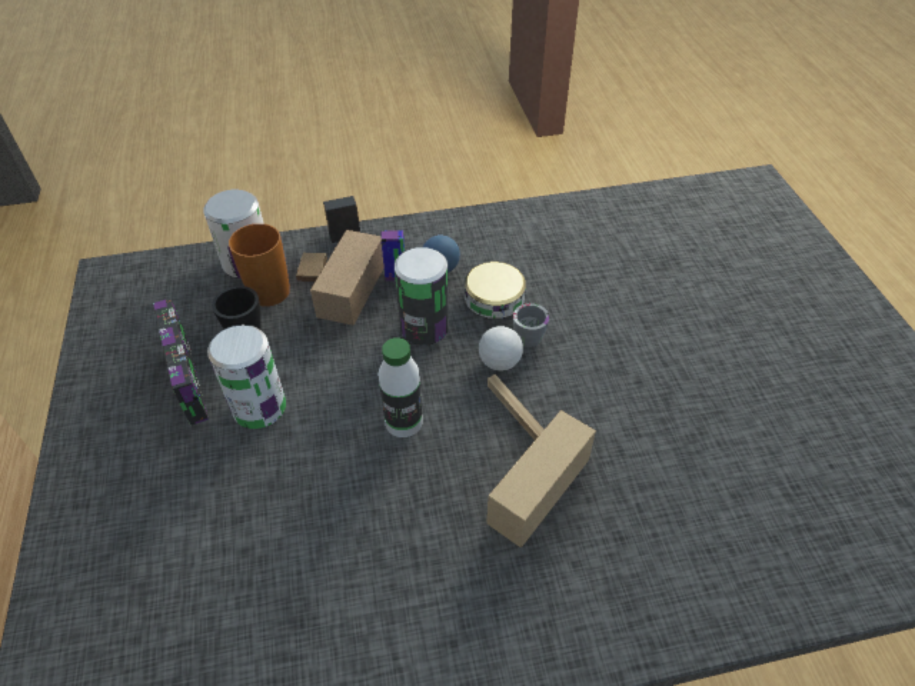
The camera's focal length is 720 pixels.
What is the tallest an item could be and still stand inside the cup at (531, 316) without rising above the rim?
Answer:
3.9cm
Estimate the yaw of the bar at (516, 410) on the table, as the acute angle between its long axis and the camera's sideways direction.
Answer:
57°
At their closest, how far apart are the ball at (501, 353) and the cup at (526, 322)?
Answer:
1.0cm
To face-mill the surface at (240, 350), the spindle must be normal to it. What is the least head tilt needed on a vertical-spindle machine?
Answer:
0°
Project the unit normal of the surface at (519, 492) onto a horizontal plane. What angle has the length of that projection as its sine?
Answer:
0°
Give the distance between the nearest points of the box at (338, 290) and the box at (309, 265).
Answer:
2.2cm
